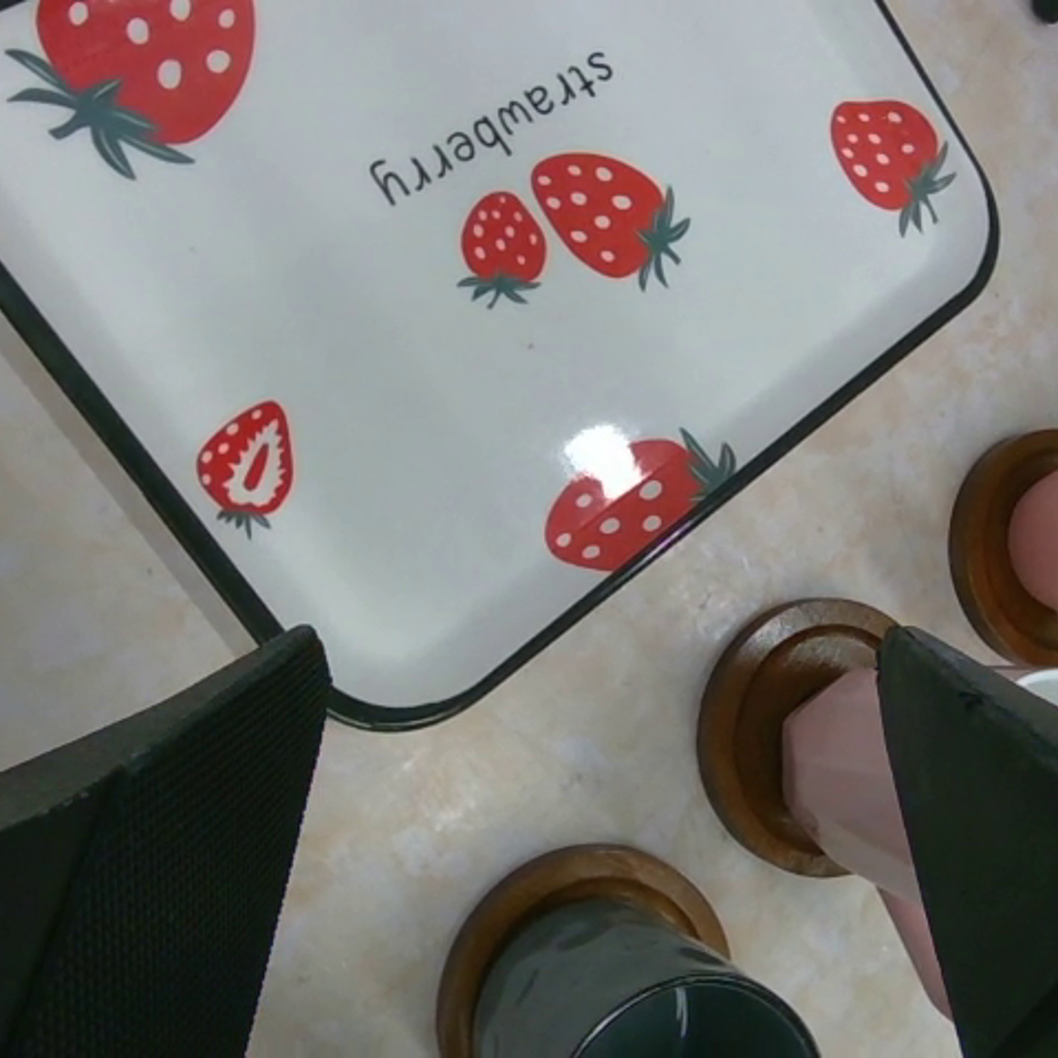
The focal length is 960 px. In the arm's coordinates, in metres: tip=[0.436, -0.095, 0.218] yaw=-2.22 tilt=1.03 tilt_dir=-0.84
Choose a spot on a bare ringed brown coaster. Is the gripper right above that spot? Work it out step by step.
Bare ringed brown coaster: at (1010, 618)
Going straight down, the gripper lands at: (431, 653)
Error right in the picture ≈ 0.249 m
Error up in the picture ≈ 0.016 m
Picture right, in the arm's axes = (cos(yaw), sin(yaw)) = (cos(-2.22), sin(-2.22)) = (-0.605, -0.797)
Picture up, in the arm's axes = (-sin(yaw), cos(yaw)) = (0.797, -0.605)
Move = error right × picture right + error up × picture up = 0.249 × (-0.605, -0.797) + 0.016 × (0.797, -0.605) = (-0.138, -0.208) m
Target = tip + move = (0.436, -0.095) + (-0.138, -0.208) = (0.298, -0.303) m
Distance to move = √((-0.138)² + (-0.208)²) = 0.250 m
Lined up (within 0.02 m)? 0.250 ≥ 0.02, so no
